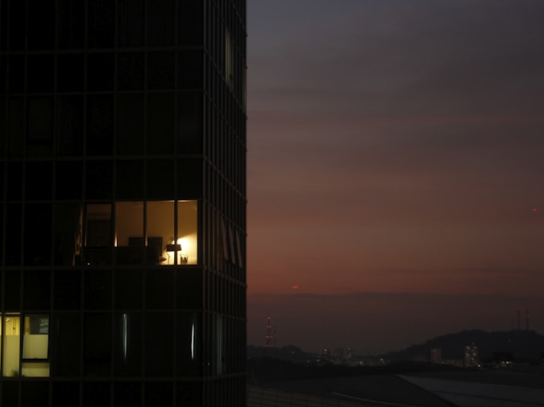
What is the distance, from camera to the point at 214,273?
43052 mm

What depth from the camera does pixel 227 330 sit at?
46.2 meters

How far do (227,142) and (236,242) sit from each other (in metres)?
5.07

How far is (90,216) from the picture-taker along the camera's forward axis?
134 ft

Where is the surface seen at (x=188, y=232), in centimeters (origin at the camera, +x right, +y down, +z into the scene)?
(-322, 111, 4081)

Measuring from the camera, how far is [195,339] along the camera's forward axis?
40.5 metres

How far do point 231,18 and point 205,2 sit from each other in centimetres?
695

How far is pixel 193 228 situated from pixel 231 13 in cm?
1273

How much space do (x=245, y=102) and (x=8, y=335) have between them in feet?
59.9

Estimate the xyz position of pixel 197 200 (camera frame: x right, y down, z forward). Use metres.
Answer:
(-2.88, -0.11, 40.82)

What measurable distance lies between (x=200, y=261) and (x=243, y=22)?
16.6 meters

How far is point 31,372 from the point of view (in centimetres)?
4004

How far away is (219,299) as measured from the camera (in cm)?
4409

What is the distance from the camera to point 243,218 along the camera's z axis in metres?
51.8

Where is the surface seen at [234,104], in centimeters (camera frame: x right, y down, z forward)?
(-177, -460, 4912)

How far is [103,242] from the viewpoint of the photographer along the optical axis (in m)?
40.6

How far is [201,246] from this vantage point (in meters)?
40.8

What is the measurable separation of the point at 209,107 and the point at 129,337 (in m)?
9.71
